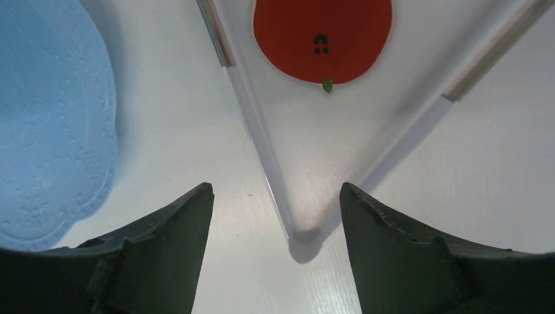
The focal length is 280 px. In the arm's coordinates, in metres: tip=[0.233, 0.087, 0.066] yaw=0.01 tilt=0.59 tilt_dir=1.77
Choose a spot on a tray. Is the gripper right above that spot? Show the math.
Tray: at (326, 137)
Going straight down, the gripper lands at: (287, 155)
Offset right in the picture: about 0.028 m
Offset up in the picture: about 0.015 m
Picture right, in the arm's axes = (cos(yaw), sin(yaw)) = (cos(0.01), sin(0.01)) = (1.000, 0.010)
Picture up, in the arm's axes = (-sin(yaw), cos(yaw)) = (-0.010, 1.000)
Move = offset right * picture right + offset up * picture up = 0.028 * (1.000, 0.010) + 0.015 * (-0.010, 1.000) = (0.028, 0.015) m
Goal = tip + move = (0.233, 0.087) + (0.028, 0.015) = (0.261, 0.102) m
Length of the move = sqrt(0.028^2 + 0.015^2) = 0.032 m
Lined up (within 0.02 m)? 0.032 >= 0.02, so no
